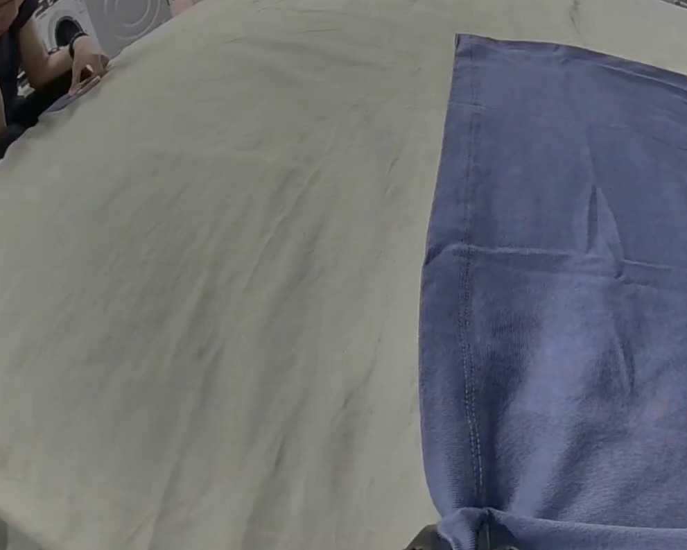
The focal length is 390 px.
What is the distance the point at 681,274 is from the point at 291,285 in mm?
194

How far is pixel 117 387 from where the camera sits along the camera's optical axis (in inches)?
6.99

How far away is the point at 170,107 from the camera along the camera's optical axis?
37.3 cm

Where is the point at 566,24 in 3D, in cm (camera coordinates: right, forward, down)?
(24.4, 38.8, -33.5)

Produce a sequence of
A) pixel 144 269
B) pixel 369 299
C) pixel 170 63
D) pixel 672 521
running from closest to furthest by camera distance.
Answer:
1. pixel 672 521
2. pixel 369 299
3. pixel 144 269
4. pixel 170 63

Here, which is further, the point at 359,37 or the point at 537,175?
the point at 359,37

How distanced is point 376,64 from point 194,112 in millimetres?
167

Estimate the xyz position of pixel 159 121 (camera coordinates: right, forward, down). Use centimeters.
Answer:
(-18.5, 35.6, -15.2)

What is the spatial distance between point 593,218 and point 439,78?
0.18 metres

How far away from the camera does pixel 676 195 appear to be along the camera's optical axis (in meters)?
0.18

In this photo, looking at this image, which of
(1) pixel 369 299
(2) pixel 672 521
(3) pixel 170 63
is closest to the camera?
(2) pixel 672 521

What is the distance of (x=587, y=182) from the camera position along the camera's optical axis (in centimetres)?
19.5

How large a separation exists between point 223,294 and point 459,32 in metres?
0.37

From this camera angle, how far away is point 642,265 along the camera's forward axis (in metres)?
0.15

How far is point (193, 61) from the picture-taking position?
18.59 inches

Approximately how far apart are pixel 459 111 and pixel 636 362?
20.4 cm

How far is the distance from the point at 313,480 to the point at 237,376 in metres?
0.06

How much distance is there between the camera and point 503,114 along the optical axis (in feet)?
0.82

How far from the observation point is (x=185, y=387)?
0.17 metres

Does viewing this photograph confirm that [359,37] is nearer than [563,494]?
No

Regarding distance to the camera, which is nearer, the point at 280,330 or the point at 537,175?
the point at 280,330

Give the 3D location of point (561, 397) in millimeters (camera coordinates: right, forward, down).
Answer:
(80, 125, 44)

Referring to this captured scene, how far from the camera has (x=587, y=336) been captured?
137 millimetres
